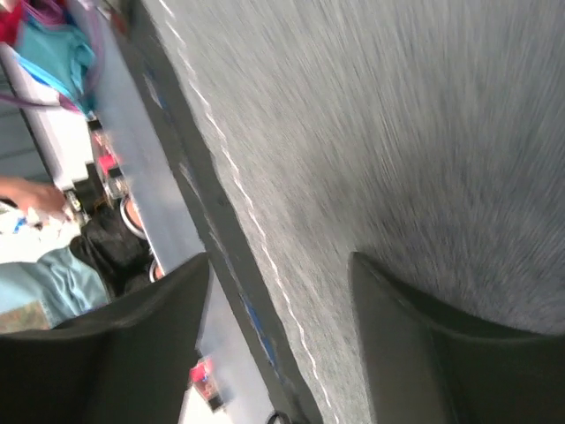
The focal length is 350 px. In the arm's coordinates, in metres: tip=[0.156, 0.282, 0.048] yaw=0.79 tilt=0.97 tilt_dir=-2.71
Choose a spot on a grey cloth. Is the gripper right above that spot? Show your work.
Grey cloth: at (391, 130)
Going straight down, the gripper lands at: (336, 234)
Error right in the picture: about 0.023 m
Error up in the picture: about 0.058 m
Picture right, in the arm's axes = (cos(yaw), sin(yaw)) = (cos(0.79), sin(0.79)) = (0.704, 0.710)
Picture up, in the arm's axes = (-sin(yaw), cos(yaw)) = (-0.710, 0.704)
Move = error right * picture right + error up * picture up = 0.023 * (0.704, 0.710) + 0.058 * (-0.710, 0.704) = (-0.025, 0.057) m
Goal = tip + move = (0.156, 0.282) + (-0.025, 0.057) = (0.131, 0.339) m
Length of the move = sqrt((-0.025)^2 + 0.057^2) = 0.062 m
Lined up (within 0.02 m)? 0.062 >= 0.02, so no
